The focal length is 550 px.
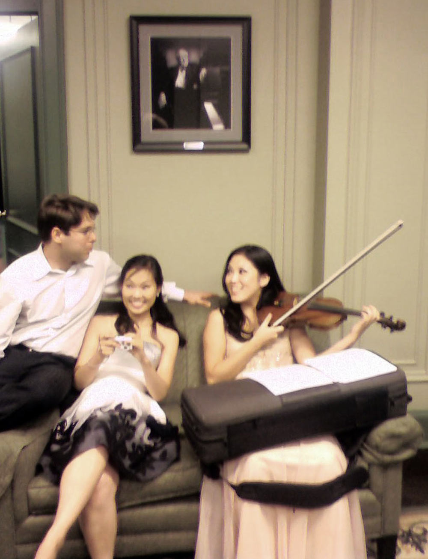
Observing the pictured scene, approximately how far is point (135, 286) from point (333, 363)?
0.76m

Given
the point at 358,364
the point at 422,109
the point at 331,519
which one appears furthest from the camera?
the point at 422,109

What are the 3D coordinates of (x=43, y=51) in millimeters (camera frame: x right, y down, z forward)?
(-755, -1010, 2420)

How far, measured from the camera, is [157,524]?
1755 mm

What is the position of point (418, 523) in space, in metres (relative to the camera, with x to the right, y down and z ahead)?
(0.79, 0.94, 2.12)

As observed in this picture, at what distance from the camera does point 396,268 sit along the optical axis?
8.56ft

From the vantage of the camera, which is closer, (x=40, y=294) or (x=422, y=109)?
(x=40, y=294)

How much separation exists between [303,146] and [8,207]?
73.2 inches

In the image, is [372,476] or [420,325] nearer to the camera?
[372,476]

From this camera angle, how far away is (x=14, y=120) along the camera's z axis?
300 cm

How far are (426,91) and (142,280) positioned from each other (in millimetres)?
1584

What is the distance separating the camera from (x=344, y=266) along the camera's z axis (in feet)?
6.22

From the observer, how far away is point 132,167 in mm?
2582

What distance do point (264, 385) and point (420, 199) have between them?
140 cm

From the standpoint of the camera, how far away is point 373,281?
2602mm

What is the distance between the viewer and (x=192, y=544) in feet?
5.88

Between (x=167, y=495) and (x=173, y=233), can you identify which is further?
(x=173, y=233)

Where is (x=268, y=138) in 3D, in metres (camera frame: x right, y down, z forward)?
(0.26, -0.68, 2.63)

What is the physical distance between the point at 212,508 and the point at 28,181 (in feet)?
6.35

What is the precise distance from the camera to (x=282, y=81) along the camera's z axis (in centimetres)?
259

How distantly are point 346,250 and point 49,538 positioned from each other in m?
1.73

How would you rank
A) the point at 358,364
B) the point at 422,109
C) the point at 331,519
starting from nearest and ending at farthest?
1. the point at 331,519
2. the point at 358,364
3. the point at 422,109

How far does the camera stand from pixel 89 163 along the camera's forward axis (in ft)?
8.38
